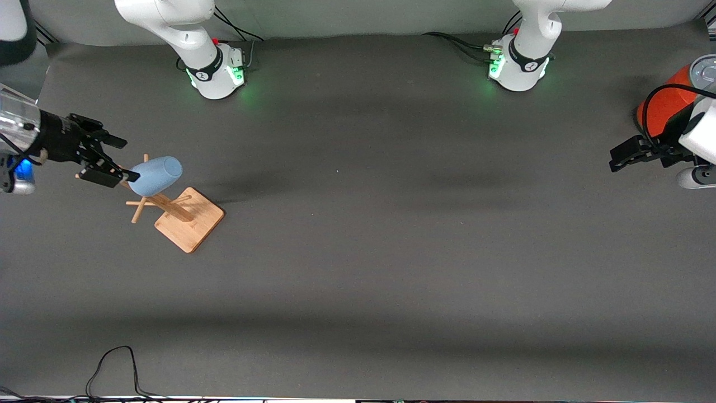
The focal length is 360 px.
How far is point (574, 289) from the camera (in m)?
0.994
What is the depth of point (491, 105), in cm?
121.2
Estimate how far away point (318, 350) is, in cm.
97.2
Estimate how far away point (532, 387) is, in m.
0.917
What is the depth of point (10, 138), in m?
0.520
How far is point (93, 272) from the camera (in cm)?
107.3
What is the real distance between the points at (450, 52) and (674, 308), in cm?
101.2
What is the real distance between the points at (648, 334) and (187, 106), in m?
1.537
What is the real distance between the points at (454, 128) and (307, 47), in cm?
60.8
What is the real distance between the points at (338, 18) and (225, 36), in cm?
43.2
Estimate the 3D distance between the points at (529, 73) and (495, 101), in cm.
12.7
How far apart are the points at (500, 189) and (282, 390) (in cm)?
83.5
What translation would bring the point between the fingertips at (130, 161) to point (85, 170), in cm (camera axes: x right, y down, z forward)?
0.0, 2.9, -11.7
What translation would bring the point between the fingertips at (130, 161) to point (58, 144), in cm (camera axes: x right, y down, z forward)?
-2.3, -1.1, -14.4
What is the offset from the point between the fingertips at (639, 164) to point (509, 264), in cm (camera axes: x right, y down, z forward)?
-7.4, 24.2, 37.6
